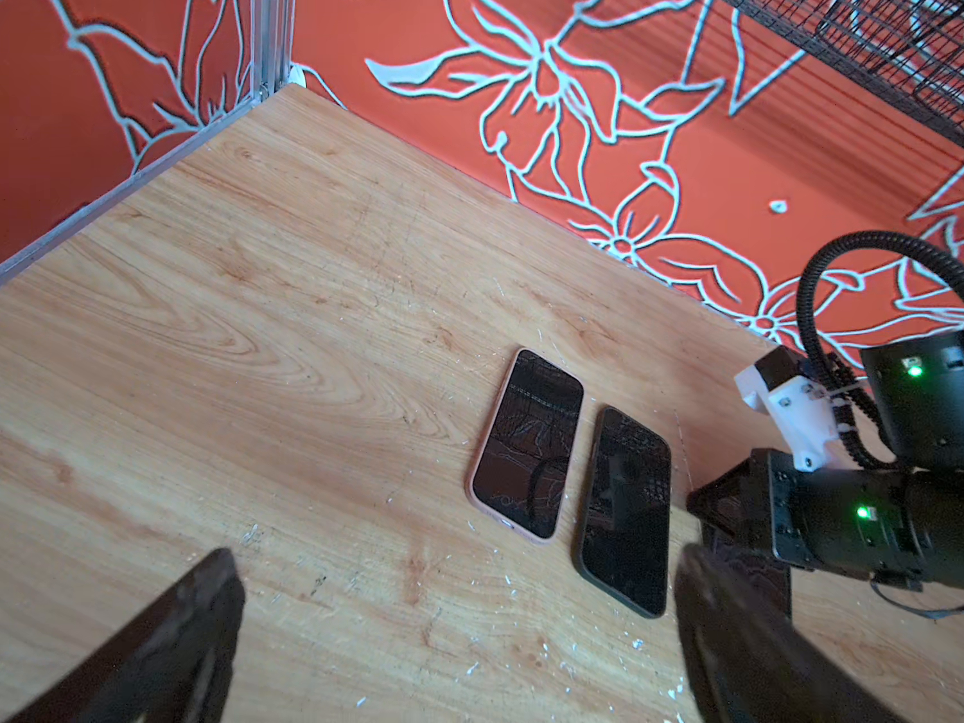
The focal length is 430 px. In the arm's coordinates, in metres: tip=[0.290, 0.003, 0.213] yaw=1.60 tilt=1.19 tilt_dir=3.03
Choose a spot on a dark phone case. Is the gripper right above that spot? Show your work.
Dark phone case: at (579, 563)
Where the gripper would land: (321, 658)
Offset right in the image ≈ 0.170 m
Offset up in the image ≈ 0.054 m
Image right, in the arm's axes = (cos(yaw), sin(yaw)) = (cos(1.60), sin(1.60)) = (-0.029, 1.000)
Image up, in the arm's axes = (-sin(yaw), cos(yaw)) = (-1.000, -0.029)
Move = offset right · image right + offset up · image up = 0.170 · (-0.029, 1.000) + 0.054 · (-1.000, -0.029) = (-0.059, 0.168) m
Target = tip + move = (0.290, 0.003) + (-0.059, 0.168) = (0.231, 0.171) m
Distance to move = √((-0.059)² + 0.168²) = 0.178 m
Lined up (within 0.02 m)? 0.178 ≥ 0.02, so no
